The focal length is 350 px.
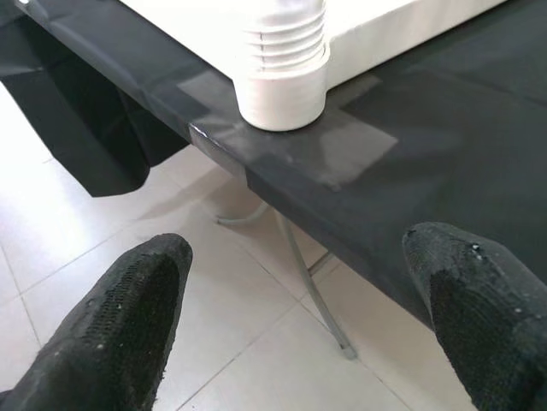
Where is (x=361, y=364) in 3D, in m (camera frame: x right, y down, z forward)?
(0.184, 0.338, 0.758)

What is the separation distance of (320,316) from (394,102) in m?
0.662

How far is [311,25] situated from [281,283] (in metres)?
0.751

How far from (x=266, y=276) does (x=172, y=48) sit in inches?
26.00

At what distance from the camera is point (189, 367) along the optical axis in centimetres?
76.9

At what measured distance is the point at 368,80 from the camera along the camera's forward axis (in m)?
0.257

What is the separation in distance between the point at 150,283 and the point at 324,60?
0.575ft

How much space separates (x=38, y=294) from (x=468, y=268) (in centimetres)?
107.1

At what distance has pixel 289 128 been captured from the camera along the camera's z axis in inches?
8.86

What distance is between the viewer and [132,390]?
0.213 ft

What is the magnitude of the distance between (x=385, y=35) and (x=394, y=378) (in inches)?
27.86

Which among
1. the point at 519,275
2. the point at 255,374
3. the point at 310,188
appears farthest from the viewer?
the point at 255,374

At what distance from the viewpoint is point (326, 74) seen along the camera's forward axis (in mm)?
219

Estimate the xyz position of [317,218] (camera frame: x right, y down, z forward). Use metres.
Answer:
(0.021, 0.006, 0.186)

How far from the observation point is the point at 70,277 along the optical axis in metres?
0.919

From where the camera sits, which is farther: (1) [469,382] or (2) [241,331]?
(2) [241,331]

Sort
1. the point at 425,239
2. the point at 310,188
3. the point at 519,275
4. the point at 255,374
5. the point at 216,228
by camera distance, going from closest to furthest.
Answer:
the point at 519,275
the point at 425,239
the point at 310,188
the point at 255,374
the point at 216,228

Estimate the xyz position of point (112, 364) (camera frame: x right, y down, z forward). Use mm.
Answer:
(-28, 27, 60)

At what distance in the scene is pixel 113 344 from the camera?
6.0 centimetres

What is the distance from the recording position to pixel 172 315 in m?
0.084

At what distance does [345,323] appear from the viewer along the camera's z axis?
2.672 ft

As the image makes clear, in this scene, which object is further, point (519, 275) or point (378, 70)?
point (378, 70)

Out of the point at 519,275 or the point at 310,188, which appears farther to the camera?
the point at 310,188
